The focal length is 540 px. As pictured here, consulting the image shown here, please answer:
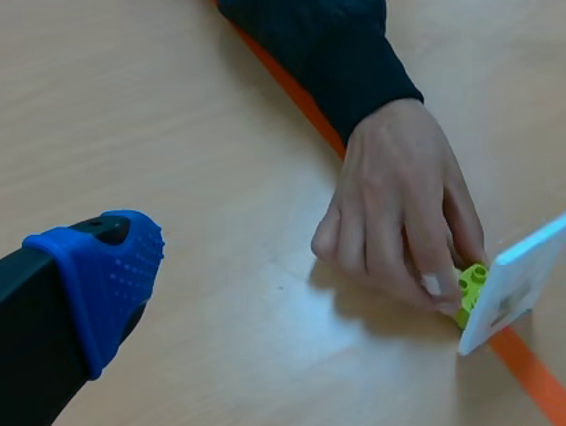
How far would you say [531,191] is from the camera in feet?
1.233

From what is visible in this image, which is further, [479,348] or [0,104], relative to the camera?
[0,104]

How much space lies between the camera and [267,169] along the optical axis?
39.9 cm

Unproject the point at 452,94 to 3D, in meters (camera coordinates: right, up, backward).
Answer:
(0.142, 0.099, -0.438)

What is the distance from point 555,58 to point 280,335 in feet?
1.170

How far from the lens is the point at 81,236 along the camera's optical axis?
0.094 m

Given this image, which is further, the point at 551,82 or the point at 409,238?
the point at 551,82

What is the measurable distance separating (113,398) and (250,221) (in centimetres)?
13.7

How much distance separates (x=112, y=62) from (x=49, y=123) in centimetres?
8.1

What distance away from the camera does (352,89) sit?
369 millimetres

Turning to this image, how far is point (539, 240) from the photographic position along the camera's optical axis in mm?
248

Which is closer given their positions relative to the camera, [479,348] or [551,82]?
[479,348]

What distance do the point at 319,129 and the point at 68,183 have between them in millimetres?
189

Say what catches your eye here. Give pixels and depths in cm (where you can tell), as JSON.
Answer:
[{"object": "lime-green brick", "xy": [473, 286]}, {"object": "card", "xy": [521, 276], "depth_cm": 26.7}]

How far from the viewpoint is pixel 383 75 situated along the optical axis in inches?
14.41

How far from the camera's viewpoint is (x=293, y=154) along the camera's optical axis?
0.406 meters

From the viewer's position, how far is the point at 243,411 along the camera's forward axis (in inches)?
11.75

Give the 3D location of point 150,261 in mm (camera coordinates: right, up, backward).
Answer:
(-26, -10, -111)
